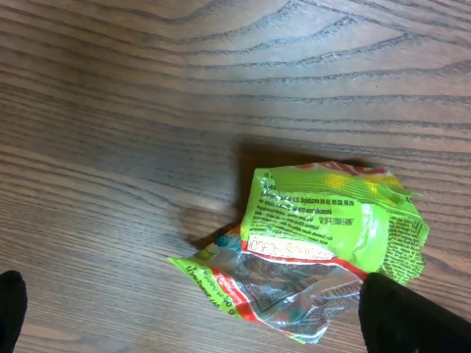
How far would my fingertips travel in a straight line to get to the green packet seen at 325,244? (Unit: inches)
4.1

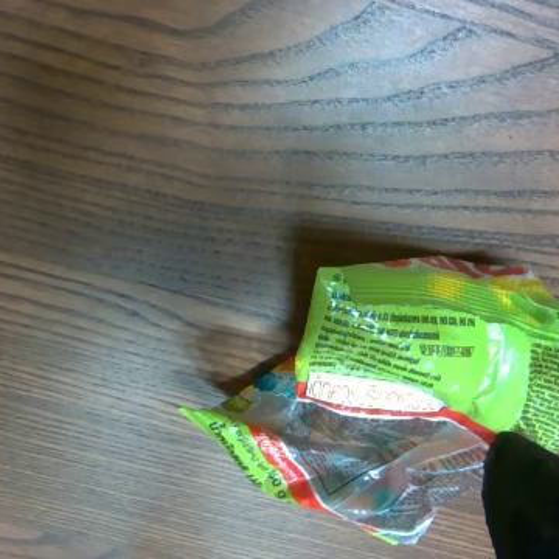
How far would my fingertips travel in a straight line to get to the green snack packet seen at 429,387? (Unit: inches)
4.1

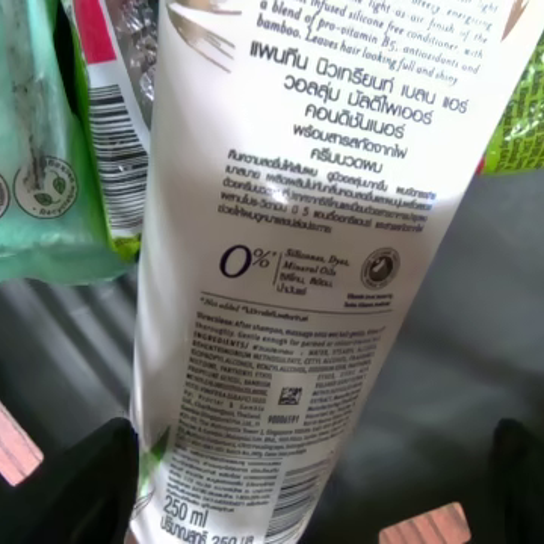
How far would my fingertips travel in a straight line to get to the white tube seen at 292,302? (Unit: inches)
1.2

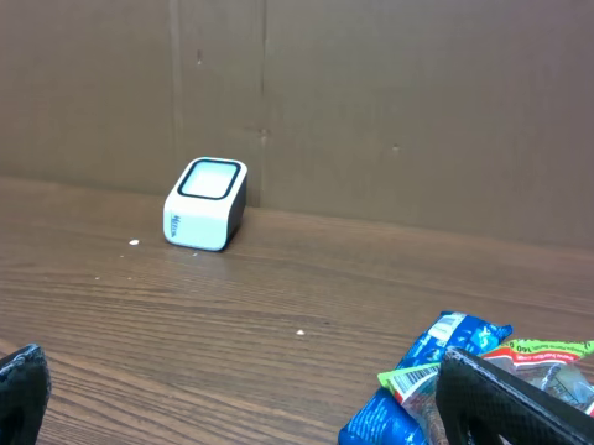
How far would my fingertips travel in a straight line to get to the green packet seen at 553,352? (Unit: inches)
10.7

